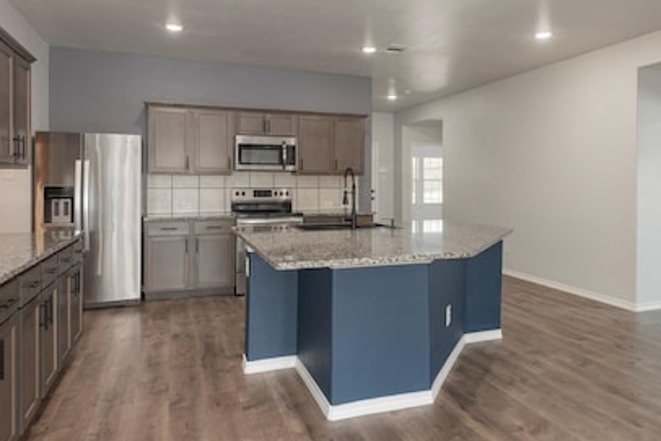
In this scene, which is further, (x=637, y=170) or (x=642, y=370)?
(x=637, y=170)

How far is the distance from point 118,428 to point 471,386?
207 centimetres

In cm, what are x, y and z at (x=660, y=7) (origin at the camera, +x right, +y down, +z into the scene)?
(270, -174, 389)

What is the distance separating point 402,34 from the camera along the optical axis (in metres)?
4.73

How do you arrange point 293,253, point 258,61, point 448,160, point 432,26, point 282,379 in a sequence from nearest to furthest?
point 293,253 → point 282,379 → point 432,26 → point 258,61 → point 448,160

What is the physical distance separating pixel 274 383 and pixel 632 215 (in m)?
3.91

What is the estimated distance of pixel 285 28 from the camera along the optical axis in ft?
15.0

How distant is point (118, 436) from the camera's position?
2.76m

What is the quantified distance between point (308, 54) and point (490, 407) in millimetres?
4025

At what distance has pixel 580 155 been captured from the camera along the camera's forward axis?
5601 mm

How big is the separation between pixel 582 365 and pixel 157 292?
4.18m

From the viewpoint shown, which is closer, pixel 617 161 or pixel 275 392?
pixel 275 392

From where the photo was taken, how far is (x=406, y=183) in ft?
33.7

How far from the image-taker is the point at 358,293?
2893 mm

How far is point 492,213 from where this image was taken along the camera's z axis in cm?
719

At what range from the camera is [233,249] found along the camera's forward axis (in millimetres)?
5821

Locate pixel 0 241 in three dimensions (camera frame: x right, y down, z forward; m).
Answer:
(-2.10, 0.12, 3.40)

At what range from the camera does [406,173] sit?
10271 millimetres

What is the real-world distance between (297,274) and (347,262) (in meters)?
1.07

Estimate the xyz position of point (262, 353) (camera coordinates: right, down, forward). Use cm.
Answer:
(-46, 91, 364)

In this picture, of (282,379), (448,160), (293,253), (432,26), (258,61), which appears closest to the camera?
(293,253)

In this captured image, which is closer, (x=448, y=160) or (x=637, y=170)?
(x=637, y=170)

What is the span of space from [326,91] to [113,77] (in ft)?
8.10
